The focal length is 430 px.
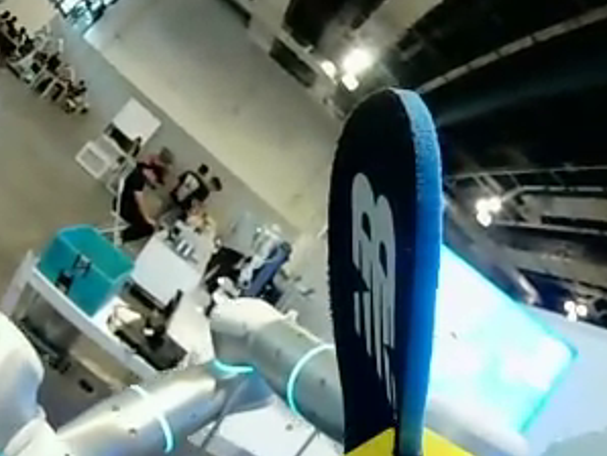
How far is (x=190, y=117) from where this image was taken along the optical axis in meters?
7.517

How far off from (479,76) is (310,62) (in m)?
3.444

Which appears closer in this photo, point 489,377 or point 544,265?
point 489,377

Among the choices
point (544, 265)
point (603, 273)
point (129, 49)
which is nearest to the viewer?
point (603, 273)

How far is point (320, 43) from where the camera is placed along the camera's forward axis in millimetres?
7611

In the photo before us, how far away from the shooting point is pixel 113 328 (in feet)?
4.637

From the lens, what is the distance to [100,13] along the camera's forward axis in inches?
280.95

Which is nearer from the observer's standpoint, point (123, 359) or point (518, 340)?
point (123, 359)

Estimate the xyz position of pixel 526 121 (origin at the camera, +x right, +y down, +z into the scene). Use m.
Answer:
(3.074, -1.599, 5.403)

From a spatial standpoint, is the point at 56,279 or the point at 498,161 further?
the point at 498,161

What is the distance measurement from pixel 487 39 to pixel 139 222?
15.838 ft

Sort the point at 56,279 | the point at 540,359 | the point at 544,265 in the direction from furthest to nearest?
the point at 544,265 > the point at 540,359 > the point at 56,279

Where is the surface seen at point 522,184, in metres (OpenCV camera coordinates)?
(3.470, -0.765, 6.268)

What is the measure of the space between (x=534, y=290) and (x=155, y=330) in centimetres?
740.7

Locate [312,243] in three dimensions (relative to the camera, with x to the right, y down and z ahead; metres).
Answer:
(0.157, 0.263, 7.487)

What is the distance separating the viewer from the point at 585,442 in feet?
1.420

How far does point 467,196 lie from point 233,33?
5.513 m

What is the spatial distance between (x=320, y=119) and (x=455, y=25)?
3.325m

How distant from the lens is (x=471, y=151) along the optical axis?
6814mm

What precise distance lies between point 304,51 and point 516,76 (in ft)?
13.838

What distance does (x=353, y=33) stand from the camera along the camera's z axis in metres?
6.778

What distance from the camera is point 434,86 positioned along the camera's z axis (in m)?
6.375

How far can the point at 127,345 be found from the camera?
1.407 metres
